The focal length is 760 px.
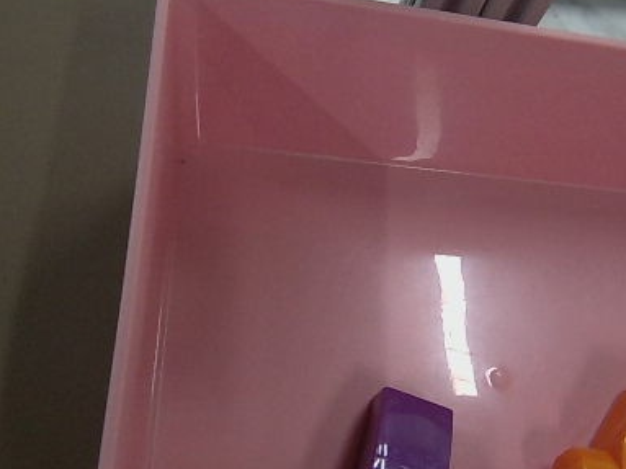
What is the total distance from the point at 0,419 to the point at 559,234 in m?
0.27

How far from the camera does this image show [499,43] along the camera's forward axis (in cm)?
31.3

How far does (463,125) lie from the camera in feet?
1.18

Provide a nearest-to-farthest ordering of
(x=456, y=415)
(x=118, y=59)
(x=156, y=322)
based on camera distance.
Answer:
(x=156, y=322)
(x=456, y=415)
(x=118, y=59)

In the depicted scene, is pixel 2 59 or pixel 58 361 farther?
pixel 2 59

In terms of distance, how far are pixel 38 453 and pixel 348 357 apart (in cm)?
13.1

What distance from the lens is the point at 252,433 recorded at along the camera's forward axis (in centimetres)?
31.5

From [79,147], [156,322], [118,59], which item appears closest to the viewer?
[156,322]

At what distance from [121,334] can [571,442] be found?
8.55 inches

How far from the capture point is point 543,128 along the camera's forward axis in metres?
0.36

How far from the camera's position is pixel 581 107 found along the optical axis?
0.35 m

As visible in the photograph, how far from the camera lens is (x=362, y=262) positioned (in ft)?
1.18

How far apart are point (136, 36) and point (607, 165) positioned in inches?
9.87

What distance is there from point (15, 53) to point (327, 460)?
0.24 meters

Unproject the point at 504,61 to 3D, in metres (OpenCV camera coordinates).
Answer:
(0.082, -0.074, 0.321)

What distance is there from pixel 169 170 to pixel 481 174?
0.16 m

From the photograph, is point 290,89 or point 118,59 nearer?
point 290,89

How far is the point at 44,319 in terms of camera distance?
1.059 feet

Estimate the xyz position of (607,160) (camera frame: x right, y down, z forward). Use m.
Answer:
(0.151, -0.038, 0.383)

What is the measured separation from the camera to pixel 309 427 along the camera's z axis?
0.32 meters

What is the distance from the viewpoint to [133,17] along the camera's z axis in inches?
15.77

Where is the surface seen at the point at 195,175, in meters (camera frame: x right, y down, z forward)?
(-0.055, -0.028, 0.363)

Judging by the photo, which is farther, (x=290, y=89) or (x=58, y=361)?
(x=290, y=89)
